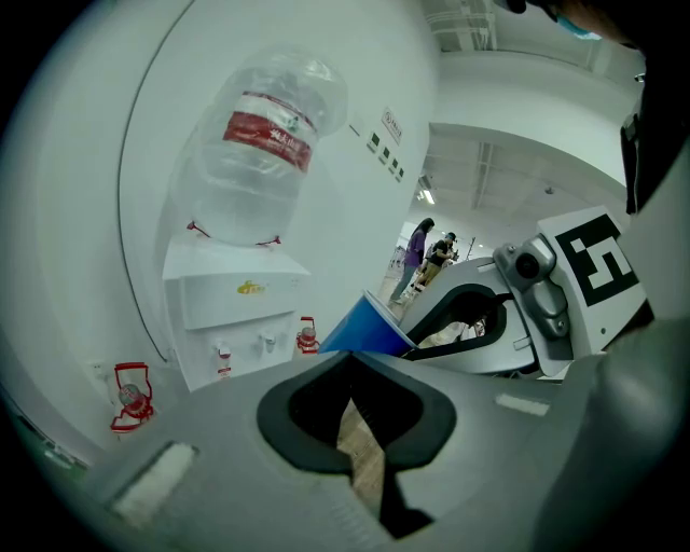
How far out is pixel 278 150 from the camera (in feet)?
0.751

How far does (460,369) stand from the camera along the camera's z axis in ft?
0.282

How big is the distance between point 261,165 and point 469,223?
6.402 metres

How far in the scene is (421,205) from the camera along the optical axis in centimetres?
508.8

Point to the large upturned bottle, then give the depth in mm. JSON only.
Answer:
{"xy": [265, 150], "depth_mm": 215}

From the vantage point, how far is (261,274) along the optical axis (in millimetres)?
282

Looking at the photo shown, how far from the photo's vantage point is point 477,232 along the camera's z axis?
462.8 cm

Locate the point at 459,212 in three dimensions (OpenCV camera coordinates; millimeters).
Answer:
(3876, -2142, 4768)

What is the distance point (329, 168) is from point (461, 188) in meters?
5.365

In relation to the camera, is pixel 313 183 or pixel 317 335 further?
pixel 317 335

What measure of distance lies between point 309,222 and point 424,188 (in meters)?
4.805

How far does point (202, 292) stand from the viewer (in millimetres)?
206

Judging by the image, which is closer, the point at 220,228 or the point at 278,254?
the point at 220,228

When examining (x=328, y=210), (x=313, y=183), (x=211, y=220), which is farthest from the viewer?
(x=328, y=210)

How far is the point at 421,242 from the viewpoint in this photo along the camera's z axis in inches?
101.66

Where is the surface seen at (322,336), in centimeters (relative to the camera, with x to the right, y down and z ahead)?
(-17.4, 44.5, 111.8)

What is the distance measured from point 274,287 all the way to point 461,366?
0.321 meters

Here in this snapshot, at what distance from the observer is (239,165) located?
0.678 feet
